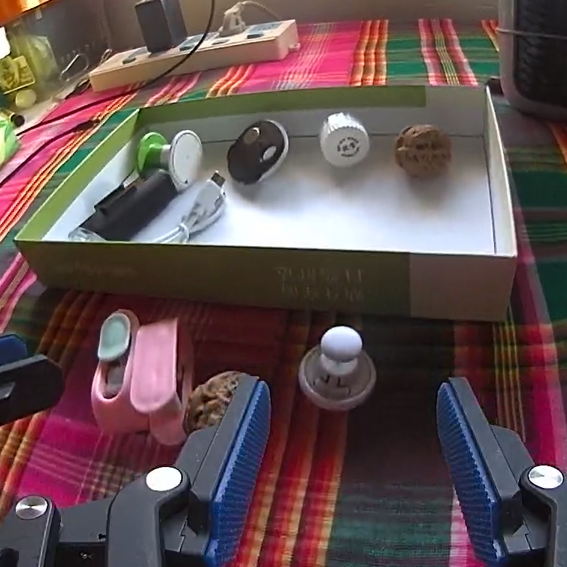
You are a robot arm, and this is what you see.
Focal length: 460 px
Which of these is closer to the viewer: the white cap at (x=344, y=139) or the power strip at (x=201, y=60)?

the white cap

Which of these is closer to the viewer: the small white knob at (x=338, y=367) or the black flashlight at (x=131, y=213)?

the small white knob

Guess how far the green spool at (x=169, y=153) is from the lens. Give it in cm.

roughly 24.6 centimetres

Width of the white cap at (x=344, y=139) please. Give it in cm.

roughly 2.7 centimetres

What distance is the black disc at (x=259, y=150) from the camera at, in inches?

roughly 9.9 inches

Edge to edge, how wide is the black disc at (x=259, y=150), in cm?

roughly 4.1 centimetres

